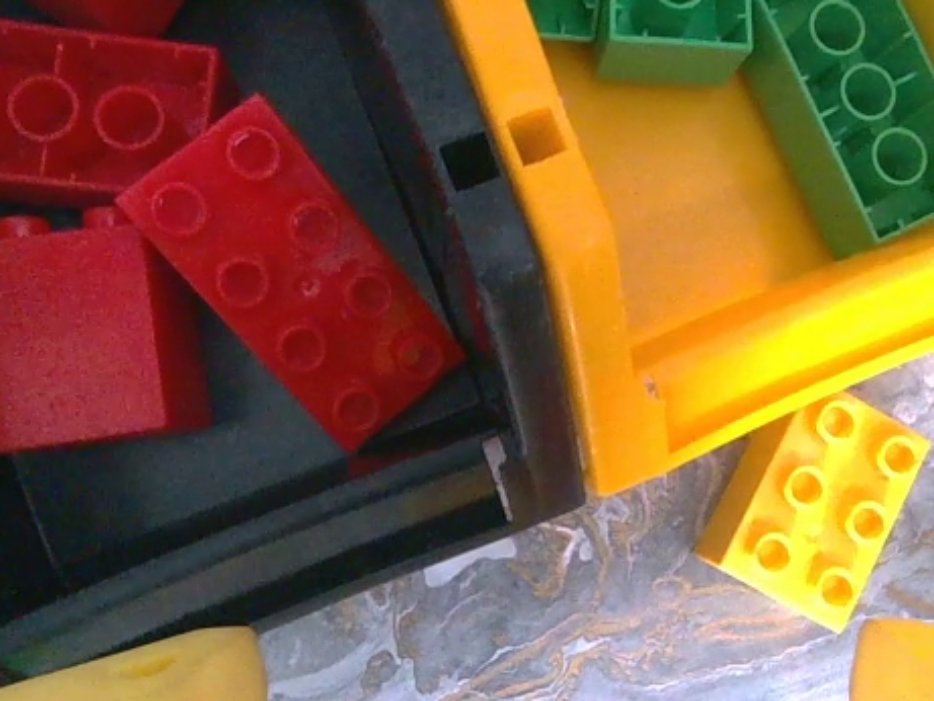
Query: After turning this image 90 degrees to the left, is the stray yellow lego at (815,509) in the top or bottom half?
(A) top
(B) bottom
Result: (A) top
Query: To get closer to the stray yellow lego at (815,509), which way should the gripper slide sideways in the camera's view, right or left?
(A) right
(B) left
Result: (A) right
